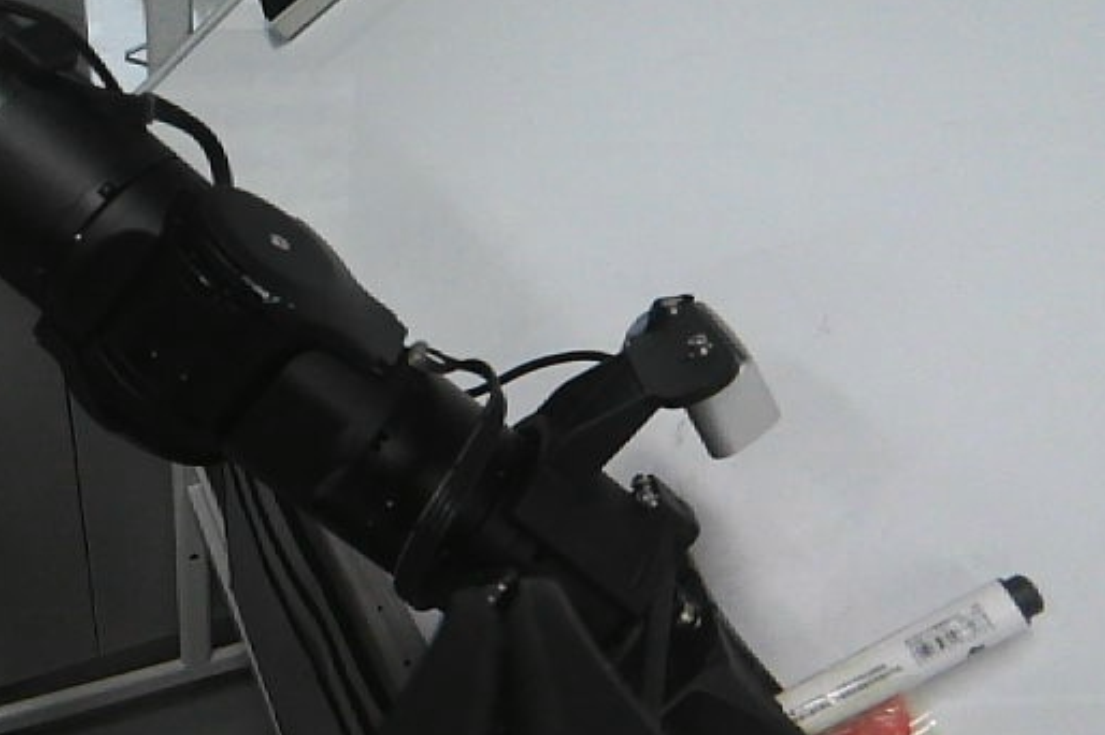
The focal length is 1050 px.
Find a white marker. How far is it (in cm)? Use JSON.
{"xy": [998, 613], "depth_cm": 33.4}
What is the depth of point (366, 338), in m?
0.279
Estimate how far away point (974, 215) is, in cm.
40.8
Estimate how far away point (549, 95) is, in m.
0.597
